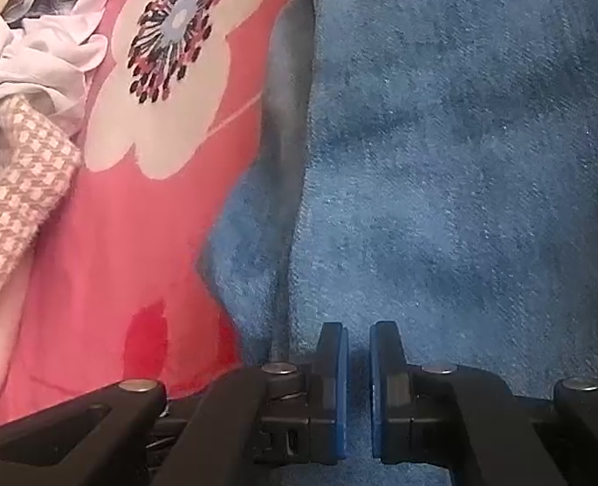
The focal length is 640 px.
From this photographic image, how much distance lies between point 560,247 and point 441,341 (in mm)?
39

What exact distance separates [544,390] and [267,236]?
0.372 feet

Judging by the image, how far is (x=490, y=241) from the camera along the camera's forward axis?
163 mm

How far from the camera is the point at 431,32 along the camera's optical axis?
0.612ft

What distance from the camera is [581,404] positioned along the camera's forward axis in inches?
3.07

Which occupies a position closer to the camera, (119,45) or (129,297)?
(129,297)

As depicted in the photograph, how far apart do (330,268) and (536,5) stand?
9.6 centimetres

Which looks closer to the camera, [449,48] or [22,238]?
[449,48]

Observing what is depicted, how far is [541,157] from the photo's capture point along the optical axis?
15.8 centimetres

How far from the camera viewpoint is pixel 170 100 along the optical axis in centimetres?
39.1

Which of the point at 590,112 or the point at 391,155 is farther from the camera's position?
the point at 391,155

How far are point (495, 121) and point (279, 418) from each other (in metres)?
0.112

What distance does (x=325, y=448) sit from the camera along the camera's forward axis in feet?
0.308

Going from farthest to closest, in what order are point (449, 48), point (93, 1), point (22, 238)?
point (93, 1), point (22, 238), point (449, 48)

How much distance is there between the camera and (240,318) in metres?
0.210

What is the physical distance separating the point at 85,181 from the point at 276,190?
10.38 inches

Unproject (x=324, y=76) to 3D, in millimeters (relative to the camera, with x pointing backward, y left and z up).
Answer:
(-207, -8, 54)

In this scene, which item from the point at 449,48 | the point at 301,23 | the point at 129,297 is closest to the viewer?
the point at 449,48

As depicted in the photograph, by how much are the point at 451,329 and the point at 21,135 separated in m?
0.372

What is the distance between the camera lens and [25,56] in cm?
45.8

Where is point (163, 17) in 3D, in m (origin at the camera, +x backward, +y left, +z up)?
(-0.445, 0.100, 0.161)

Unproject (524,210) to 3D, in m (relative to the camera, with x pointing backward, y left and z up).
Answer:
(-0.158, -0.057, 0.008)

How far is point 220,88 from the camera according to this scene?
34.4 centimetres
